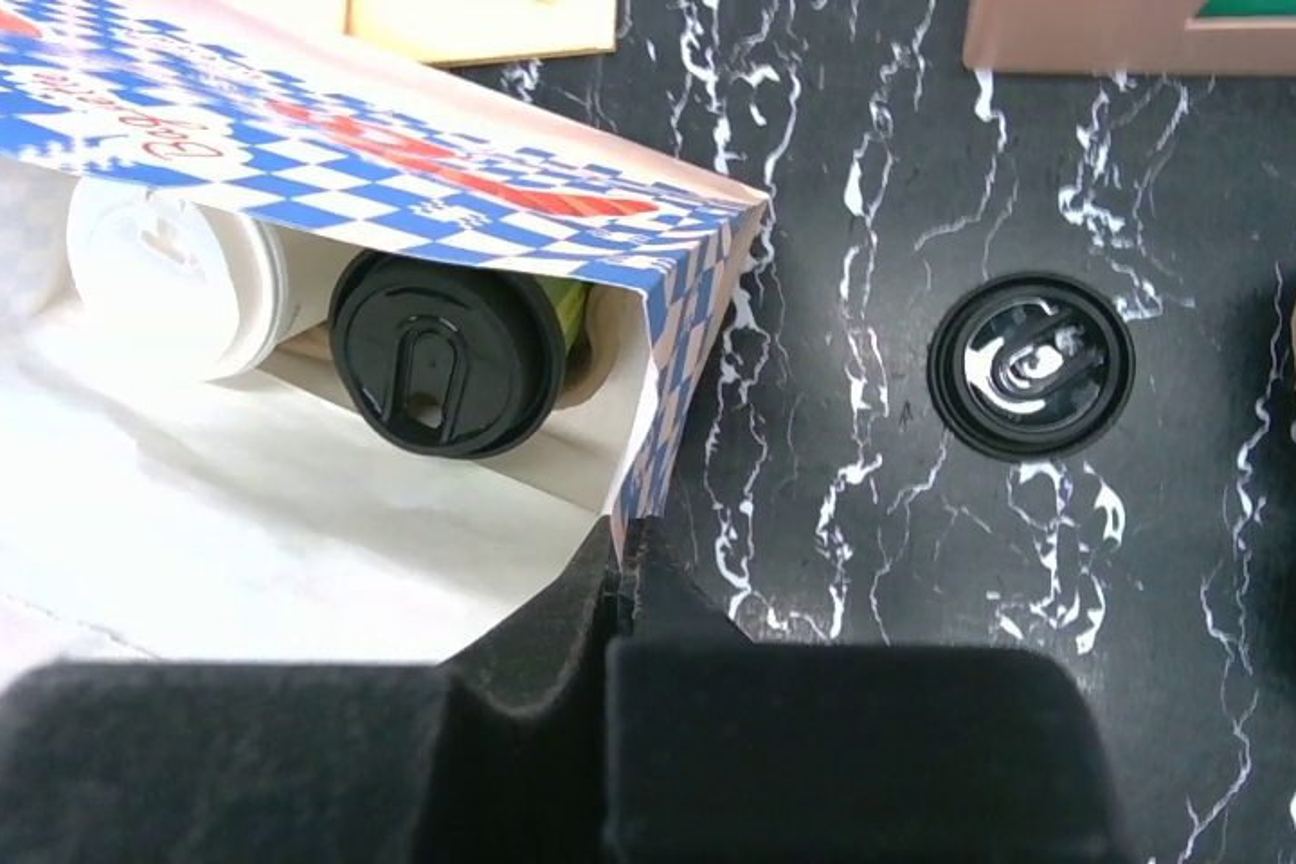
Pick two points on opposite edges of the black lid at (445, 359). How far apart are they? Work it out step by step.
Real size ≈ 8.3 cm
Edges: (332, 343), (561, 377)
Size in the image = √((561 − 332)² + (377 − 343)²) = 232 px
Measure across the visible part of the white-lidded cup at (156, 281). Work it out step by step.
Real size ≈ 9.1 cm
Edges: (68, 256), (310, 325)
Size in the image = √((310 − 68)² + (325 − 256)²) = 252 px
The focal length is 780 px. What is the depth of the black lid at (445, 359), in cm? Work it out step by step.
Distance from the camera = focal length × real size ÷ size in the image = 780 × 8.3 ÷ 232 = 27.9 cm
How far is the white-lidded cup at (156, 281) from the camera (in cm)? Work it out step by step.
Distance from the camera = focal length × real size ÷ size in the image = 780 × 9.1 ÷ 252 = 28.2 cm
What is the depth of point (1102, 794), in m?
0.031
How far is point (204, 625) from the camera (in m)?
0.264
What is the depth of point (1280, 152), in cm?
34.0
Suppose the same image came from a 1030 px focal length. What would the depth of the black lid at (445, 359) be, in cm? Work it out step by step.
Distance from the camera = focal length × real size ÷ size in the image = 1030 × 8.3 ÷ 232 = 36.8 cm
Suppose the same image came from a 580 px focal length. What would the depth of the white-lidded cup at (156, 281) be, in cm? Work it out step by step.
Distance from the camera = focal length × real size ÷ size in the image = 580 × 9.1 ÷ 252 = 20.9 cm
